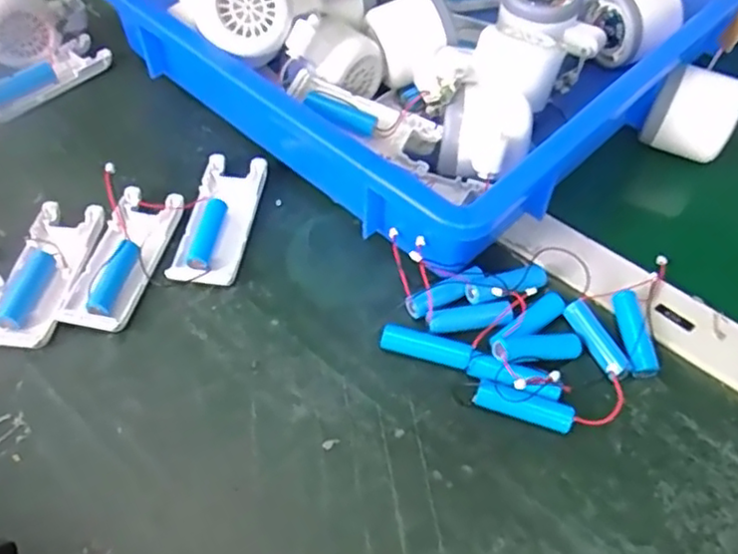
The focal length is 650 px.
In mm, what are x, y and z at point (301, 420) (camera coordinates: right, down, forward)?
(-36, 77, 344)

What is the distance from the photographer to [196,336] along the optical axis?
0.374m

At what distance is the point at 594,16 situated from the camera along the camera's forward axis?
19.82 inches

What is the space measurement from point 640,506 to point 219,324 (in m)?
0.246

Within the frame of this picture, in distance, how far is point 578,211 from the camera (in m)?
0.477

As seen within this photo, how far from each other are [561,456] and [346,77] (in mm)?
276

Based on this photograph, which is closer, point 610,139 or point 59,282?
point 59,282

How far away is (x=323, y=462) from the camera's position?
33.3cm

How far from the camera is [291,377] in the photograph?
36.0 centimetres

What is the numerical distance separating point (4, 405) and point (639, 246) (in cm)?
42.2

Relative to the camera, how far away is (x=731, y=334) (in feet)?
1.237

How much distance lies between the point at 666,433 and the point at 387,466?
150 mm

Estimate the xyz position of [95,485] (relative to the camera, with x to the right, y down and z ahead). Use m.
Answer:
(-0.136, 0.104, 0.322)

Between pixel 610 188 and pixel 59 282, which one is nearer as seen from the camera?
pixel 59 282

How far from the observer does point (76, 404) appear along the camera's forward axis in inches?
13.70

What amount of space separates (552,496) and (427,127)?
0.756 feet

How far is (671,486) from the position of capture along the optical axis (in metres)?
0.326

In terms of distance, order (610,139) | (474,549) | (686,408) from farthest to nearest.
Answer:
(610,139) > (686,408) > (474,549)

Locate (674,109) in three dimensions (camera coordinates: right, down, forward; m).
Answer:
(0.208, -0.114, 0.439)

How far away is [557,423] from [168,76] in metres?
0.359

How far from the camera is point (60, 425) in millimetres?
341

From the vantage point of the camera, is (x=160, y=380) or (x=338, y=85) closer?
(x=160, y=380)

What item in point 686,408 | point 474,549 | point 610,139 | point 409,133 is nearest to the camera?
point 474,549
